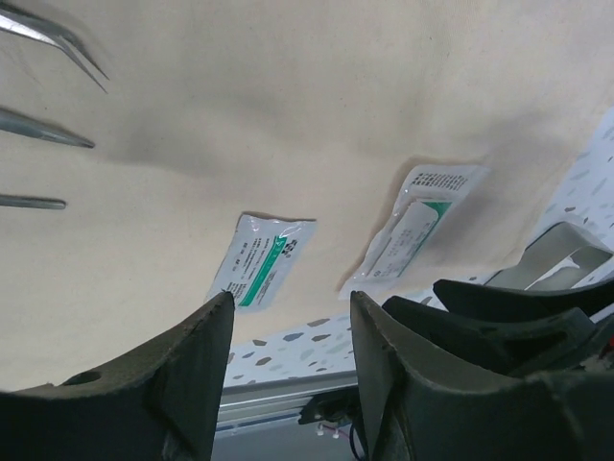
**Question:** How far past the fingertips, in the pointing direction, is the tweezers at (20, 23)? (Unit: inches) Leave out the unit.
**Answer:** 1.8

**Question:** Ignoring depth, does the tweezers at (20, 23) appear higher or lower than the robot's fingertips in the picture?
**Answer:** higher

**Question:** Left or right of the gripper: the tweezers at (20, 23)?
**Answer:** left

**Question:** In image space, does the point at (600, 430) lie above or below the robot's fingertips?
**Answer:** below

